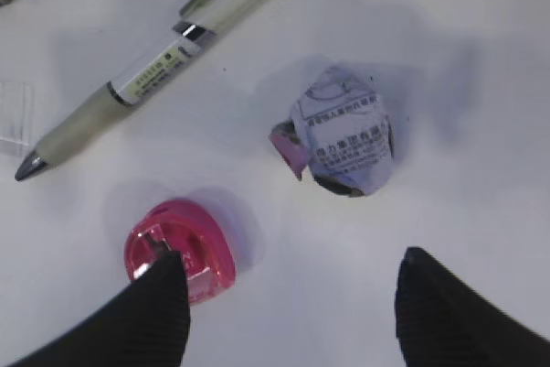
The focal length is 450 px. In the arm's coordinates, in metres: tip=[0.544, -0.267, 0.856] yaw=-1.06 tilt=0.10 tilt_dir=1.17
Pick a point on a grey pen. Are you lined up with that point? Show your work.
Grey pen: at (138, 85)
Where the gripper would land: (296, 180)
Error right in the picture ≈ -0.057 m
Error up in the picture ≈ 0.038 m
Picture right, in the arm's axes = (cos(yaw), sin(yaw)) = (cos(-1.06), sin(-1.06)) = (0.489, -0.872)
Picture up, in the arm's axes = (-sin(yaw), cos(yaw)) = (0.872, 0.489)
Move = error right · picture right + error up · picture up = -0.057 · (0.489, -0.872) + 0.038 · (0.872, 0.489) = (0.005, 0.068) m
New position = tip + move = (0.544, -0.267) + (0.005, 0.068) = (0.549, -0.199) m
Length of the move = √(0.005² + 0.068²) = 0.068 m
Lined up (within 0.02 m)? 0.068 ≥ 0.02, so no
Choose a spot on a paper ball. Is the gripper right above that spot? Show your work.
Paper ball: at (345, 145)
Where the gripper would land: (296, 180)
Error right in the picture ≈ 0.018 m
Error up in the picture ≈ 0.021 m
Picture right, in the arm's axes = (cos(yaw), sin(yaw)) = (cos(-1.06), sin(-1.06)) = (0.489, -0.872)
Picture up, in the arm's axes = (-sin(yaw), cos(yaw)) = (0.872, 0.489)
Move = error right · picture right + error up · picture up = 0.018 · (0.489, -0.872) + 0.021 · (0.872, 0.489) = (0.027, -0.005) m
New position = tip + move = (0.544, -0.267) + (0.027, -0.005) = (0.571, -0.272) m
Length of the move = √(0.027² + (-0.005)²) = 0.027 m
Lined up (within 0.02 m)? 0.027 ≥ 0.02, so no
